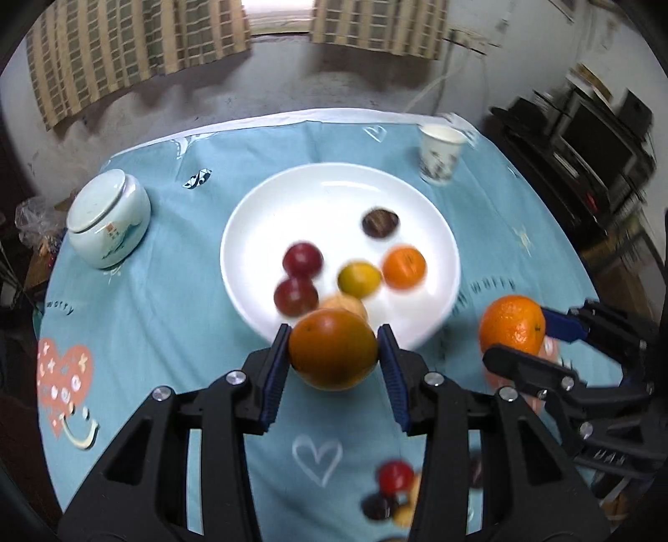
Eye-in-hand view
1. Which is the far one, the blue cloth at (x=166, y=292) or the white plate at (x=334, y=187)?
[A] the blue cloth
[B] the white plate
B
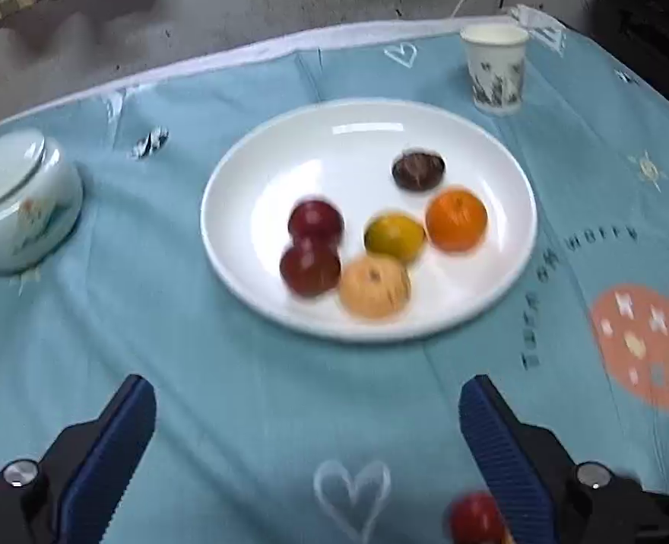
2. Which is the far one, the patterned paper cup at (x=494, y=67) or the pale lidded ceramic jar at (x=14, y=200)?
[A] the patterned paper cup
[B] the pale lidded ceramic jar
A
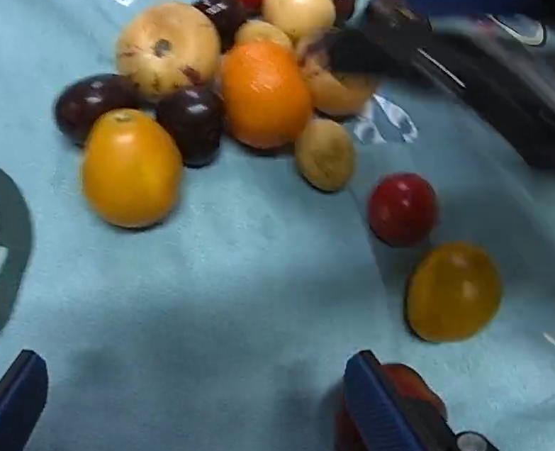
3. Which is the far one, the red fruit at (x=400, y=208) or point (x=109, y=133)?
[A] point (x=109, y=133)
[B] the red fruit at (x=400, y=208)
B
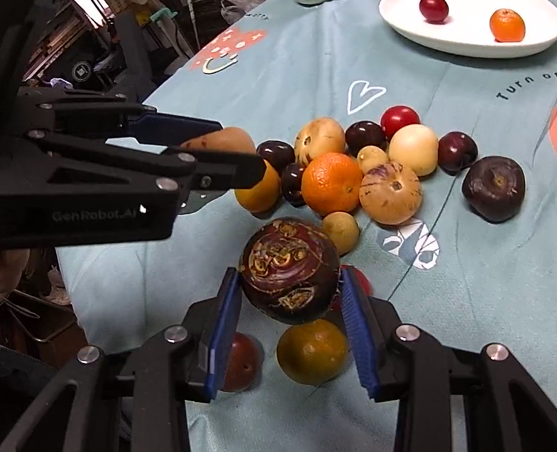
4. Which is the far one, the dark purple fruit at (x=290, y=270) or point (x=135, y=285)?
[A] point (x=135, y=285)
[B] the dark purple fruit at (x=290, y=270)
A
